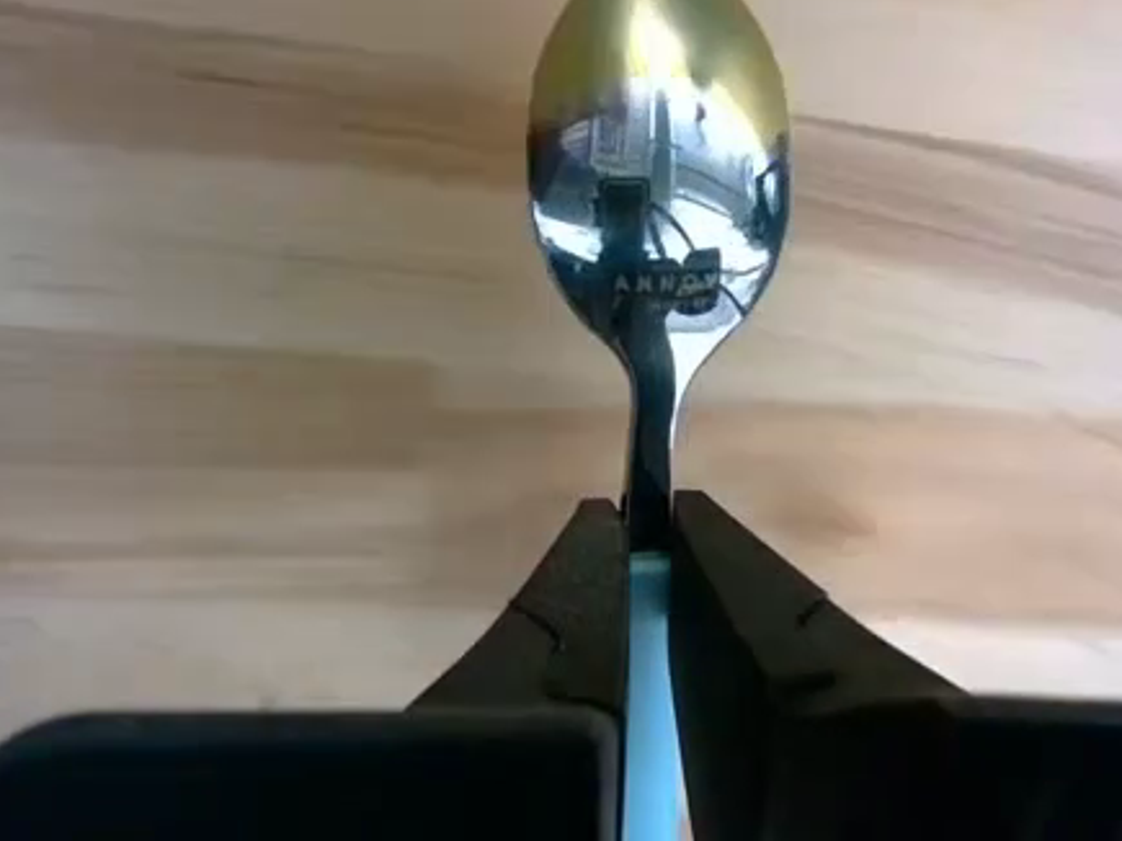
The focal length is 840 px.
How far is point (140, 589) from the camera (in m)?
0.135
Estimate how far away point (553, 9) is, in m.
0.116
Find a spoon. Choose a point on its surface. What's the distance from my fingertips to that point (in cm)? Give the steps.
Where the fingertips would meet: pixel (632, 531), depth ≈ 11.0 cm
Spoon: pixel (659, 101), depth ≈ 9.5 cm
Ahead = object depth − fingertip depth = 9.5 − 11.0 = -1.5 cm
Right of the fingertips ≈ 0.2 cm
Down from the fingertips ≈ -5.1 cm
Total distance = √(ahead² + right² + down²) = √((-1.5)² + 0.2² + (-5.1)²) = 5.3 cm
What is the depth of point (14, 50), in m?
0.109
